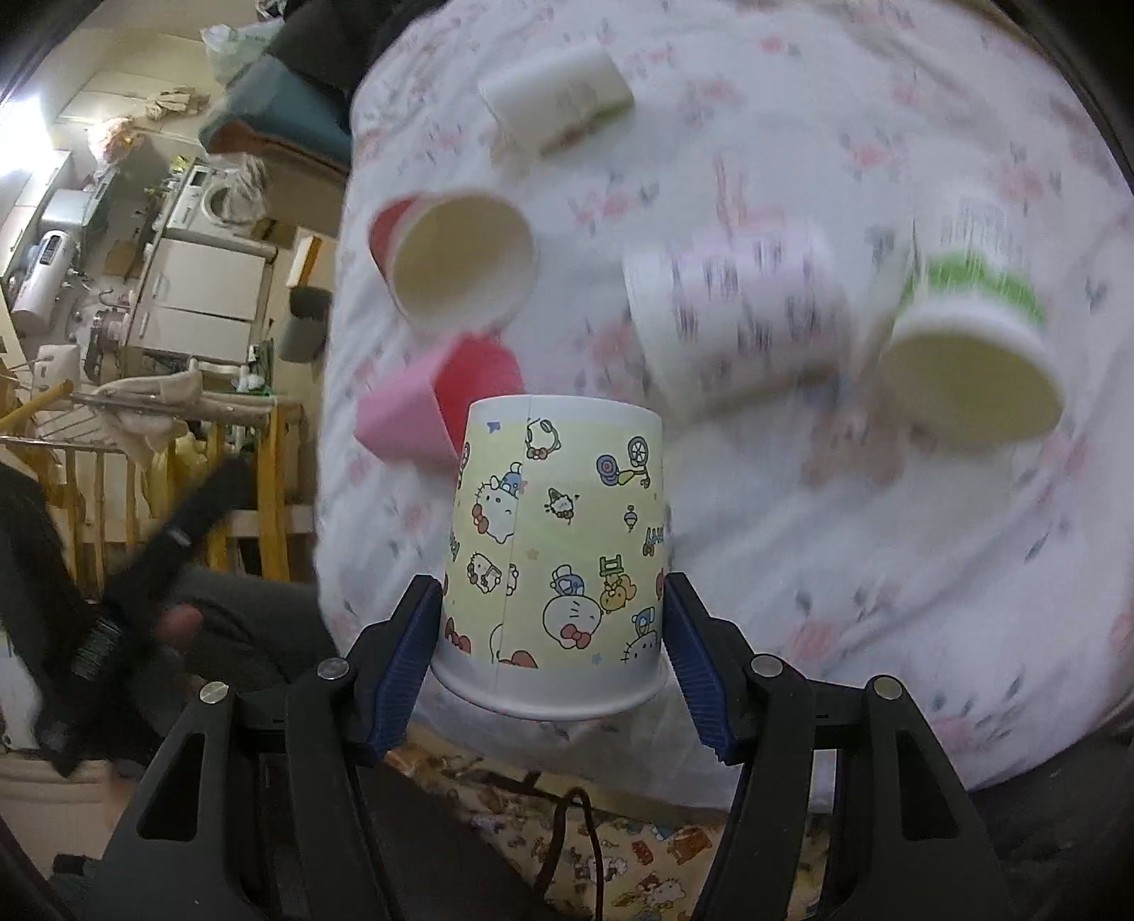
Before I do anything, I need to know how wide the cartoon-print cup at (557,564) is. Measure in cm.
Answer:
Something like 5.3 cm.
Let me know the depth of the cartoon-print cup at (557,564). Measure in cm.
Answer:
Around 9.1 cm.
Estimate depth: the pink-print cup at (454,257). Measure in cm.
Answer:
21.9 cm or so.
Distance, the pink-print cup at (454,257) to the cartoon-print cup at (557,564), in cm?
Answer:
Estimated: 19.7 cm.
